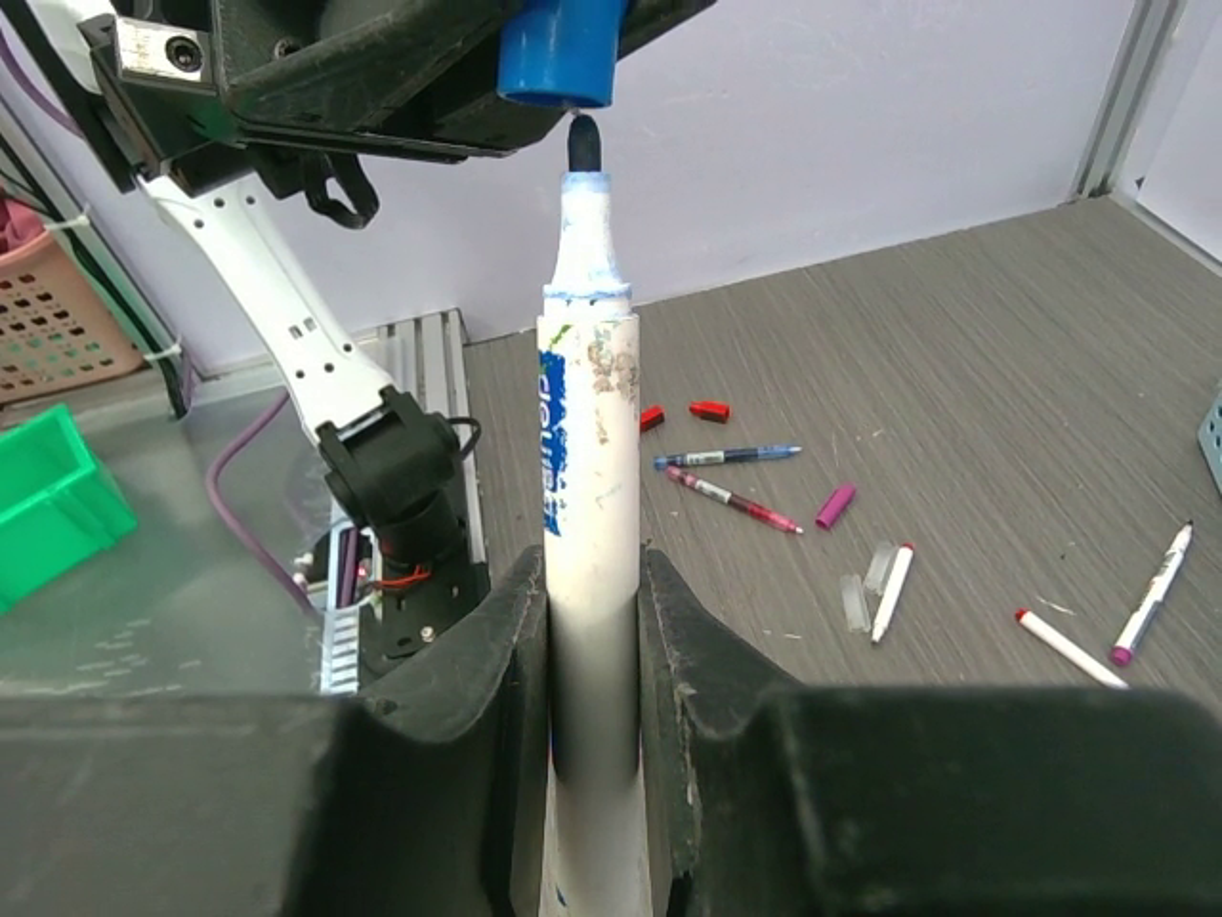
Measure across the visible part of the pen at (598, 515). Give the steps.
Actual span ≈ 1.4 cm
Opposite edges: (544, 516), (639, 515)
Span in the image = √((639 − 544)² + (516 − 515)²) = 95 px
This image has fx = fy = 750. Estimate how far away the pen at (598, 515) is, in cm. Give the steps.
Distance = focal length × actual span / span in the image = 750 × 1.4 / 95 = 11.1 cm
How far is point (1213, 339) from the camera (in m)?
0.631
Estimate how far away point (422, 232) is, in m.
0.744
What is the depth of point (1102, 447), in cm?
57.2
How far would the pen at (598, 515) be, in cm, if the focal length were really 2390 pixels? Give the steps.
Distance = focal length × actual span / span in the image = 2390 × 1.4 / 95 = 35.2 cm
